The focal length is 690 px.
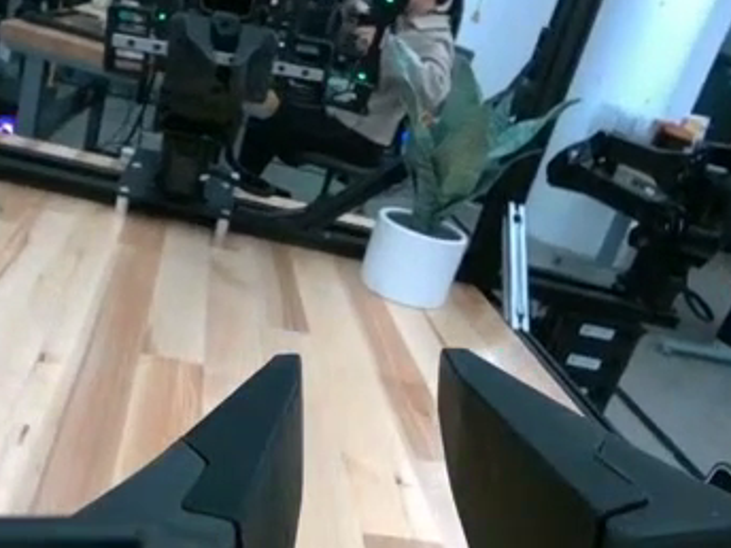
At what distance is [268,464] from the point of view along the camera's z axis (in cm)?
7.0

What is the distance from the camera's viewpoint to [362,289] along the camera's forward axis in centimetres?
71.3

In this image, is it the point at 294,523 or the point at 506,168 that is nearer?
the point at 294,523

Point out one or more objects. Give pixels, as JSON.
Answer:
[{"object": "person", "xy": [423, 47]}]

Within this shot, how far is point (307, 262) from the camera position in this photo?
73.9 cm

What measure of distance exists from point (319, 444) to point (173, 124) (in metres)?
0.415

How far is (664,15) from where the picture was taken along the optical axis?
11.465 ft

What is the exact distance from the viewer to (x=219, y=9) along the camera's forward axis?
0.569 meters

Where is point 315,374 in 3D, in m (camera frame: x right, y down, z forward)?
(-0.039, 0.075, 0.513)

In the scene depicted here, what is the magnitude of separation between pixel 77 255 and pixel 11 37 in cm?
162.4

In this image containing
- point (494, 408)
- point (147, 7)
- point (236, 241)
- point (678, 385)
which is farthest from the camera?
point (678, 385)

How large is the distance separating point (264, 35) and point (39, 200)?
0.979 feet

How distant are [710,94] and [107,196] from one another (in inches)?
142.72

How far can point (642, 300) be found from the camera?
928mm

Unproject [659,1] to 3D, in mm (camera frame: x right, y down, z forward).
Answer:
(1444, -1353, 3499)

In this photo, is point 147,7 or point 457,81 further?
point 457,81

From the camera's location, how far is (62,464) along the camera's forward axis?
1.122 ft

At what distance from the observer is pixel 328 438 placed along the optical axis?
0.441 meters
